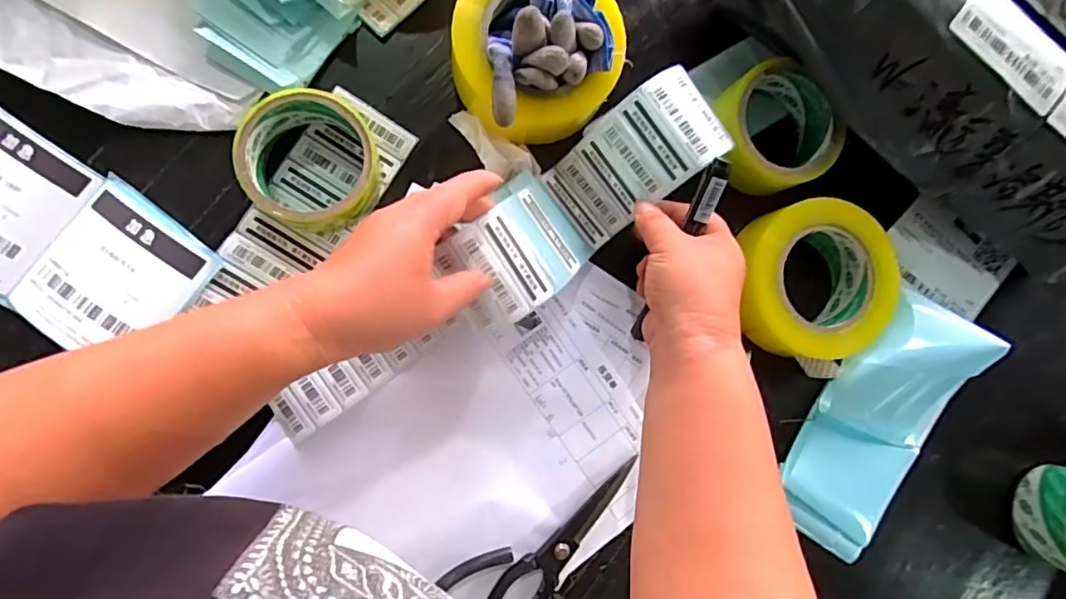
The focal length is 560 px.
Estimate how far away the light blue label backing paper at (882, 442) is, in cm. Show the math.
Endpoints: (955, 314), (799, 530)
Real span ≈ 21.1 cm
Span in the image = √((955 - 799)² + (530 - 314)²) = 266 px
Distance = focal length × real span / span in the image = 560 × 21.1 / 266 = 44.4 cm
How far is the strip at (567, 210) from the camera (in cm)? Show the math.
Endpoints: (444, 272), (686, 72)
Real span ≈ 23.0 cm
Span in the image = √((686 - 444)² + (272 - 72)²) = 314 px
Distance = focal length × real span / span in the image = 560 × 23.0 / 314 = 41.0 cm
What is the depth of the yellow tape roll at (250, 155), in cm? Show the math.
Endpoints: (232, 159), (379, 159)
Real span ≈ 10.4 cm
Span in the image = 379 - 232 = 147 px
Distance = focal length × real span / span in the image = 560 × 10.4 / 147 = 39.6 cm
